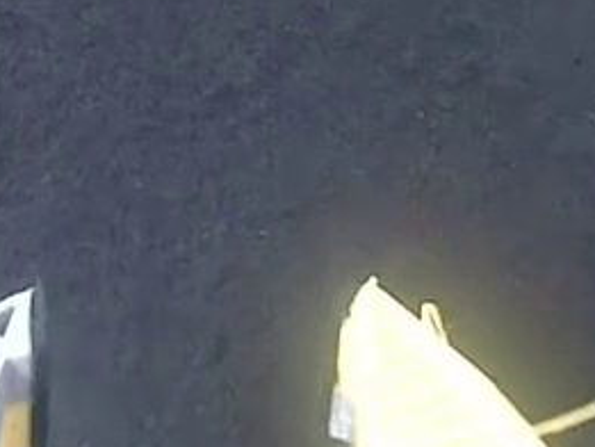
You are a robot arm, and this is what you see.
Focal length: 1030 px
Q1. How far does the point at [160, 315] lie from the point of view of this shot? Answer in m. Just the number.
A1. 0.216

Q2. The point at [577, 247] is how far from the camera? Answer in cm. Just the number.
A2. 24.1

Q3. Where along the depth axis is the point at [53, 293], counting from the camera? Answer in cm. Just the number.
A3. 21.4

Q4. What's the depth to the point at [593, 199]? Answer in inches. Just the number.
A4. 9.7

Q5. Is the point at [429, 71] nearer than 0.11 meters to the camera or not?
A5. No

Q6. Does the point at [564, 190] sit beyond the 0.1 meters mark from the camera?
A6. Yes

